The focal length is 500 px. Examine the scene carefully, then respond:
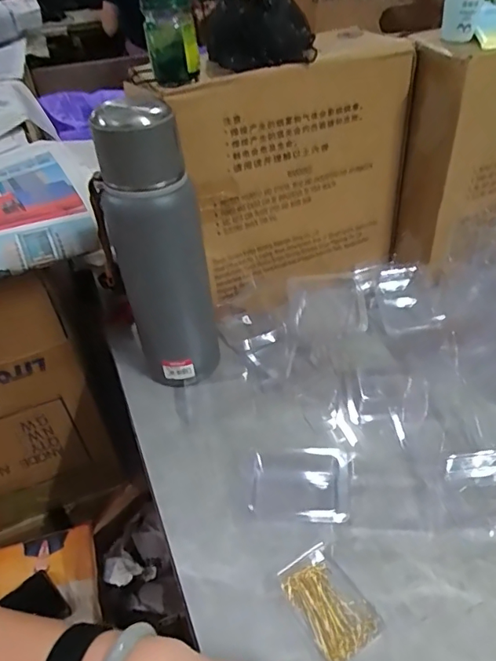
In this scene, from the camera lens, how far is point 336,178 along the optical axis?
58.9 centimetres

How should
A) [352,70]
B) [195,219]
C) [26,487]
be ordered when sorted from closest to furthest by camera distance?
[195,219] → [352,70] → [26,487]

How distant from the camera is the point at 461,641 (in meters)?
0.329

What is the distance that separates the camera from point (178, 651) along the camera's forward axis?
29.6cm

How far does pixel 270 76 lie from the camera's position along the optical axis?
49.5 centimetres

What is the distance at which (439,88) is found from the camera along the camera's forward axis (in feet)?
1.743

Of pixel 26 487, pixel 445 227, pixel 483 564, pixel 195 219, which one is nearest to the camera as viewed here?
pixel 483 564

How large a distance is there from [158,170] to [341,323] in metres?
0.283

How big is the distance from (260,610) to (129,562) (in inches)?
14.85

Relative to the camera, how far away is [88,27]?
245.6 centimetres

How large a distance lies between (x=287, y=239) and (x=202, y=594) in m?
0.400

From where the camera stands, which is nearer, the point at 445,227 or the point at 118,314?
the point at 445,227

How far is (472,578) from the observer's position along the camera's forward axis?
366 mm

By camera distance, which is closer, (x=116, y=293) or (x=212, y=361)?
(x=212, y=361)

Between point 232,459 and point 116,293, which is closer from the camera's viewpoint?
point 232,459

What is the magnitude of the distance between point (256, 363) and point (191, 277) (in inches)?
4.98

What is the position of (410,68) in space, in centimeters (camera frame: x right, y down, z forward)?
(17.2, -27.4, 53.7)

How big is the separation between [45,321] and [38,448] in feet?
0.719

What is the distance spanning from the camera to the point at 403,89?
0.549 m

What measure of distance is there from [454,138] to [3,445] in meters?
0.688

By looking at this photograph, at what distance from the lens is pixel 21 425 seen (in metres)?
0.695

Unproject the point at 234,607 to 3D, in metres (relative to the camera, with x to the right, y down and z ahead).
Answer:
(-0.011, 0.210, 0.365)

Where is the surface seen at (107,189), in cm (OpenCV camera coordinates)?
(-11.8, -11.7, 43.9)
